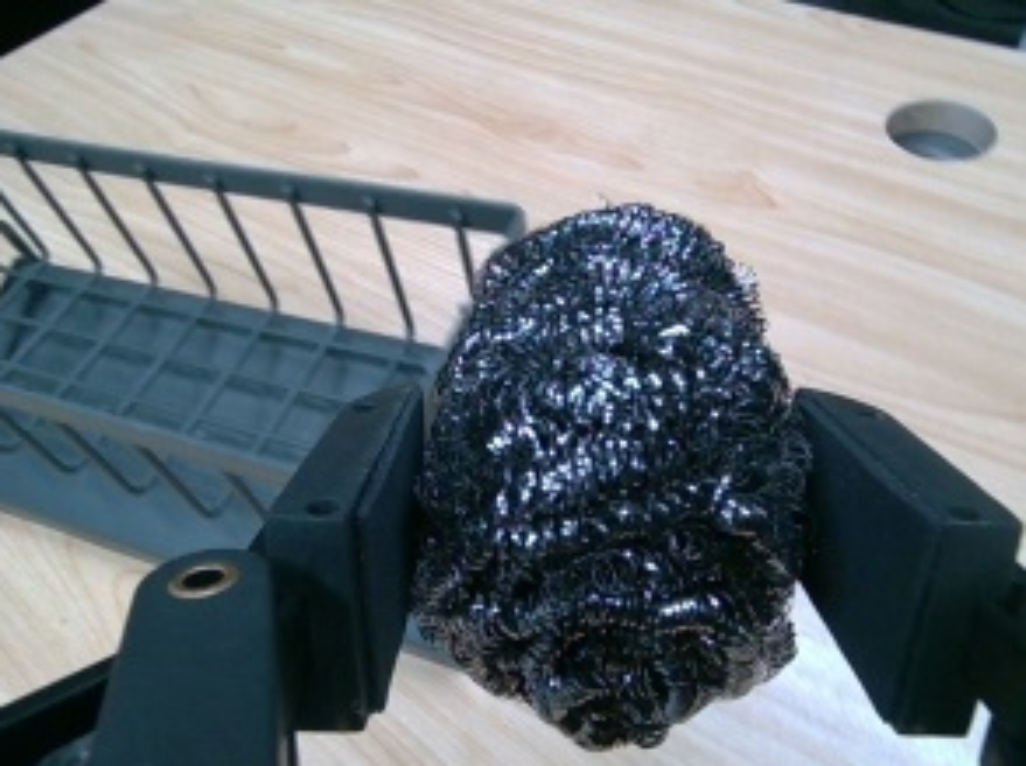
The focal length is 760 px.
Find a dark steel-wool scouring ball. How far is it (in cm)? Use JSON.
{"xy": [614, 463], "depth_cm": 7.5}
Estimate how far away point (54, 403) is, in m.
0.177
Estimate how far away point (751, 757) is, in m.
0.210
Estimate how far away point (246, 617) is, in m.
0.062
